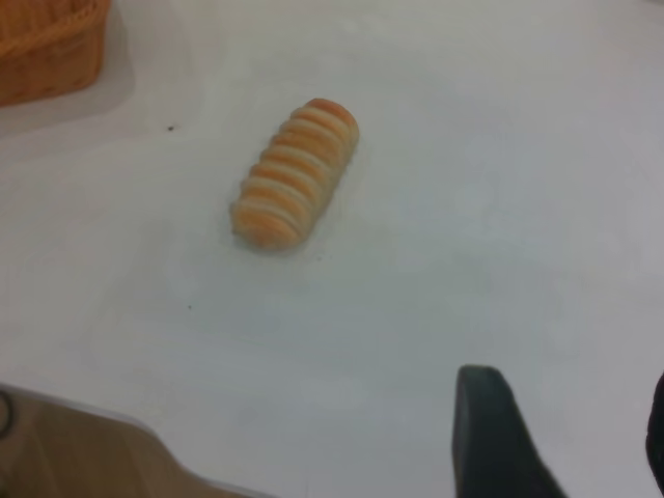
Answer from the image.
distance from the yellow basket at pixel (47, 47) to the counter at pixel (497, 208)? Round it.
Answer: 38 cm
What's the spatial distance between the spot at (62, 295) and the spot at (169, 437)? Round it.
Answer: 13 cm
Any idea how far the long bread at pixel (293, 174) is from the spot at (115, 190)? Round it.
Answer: 15 cm
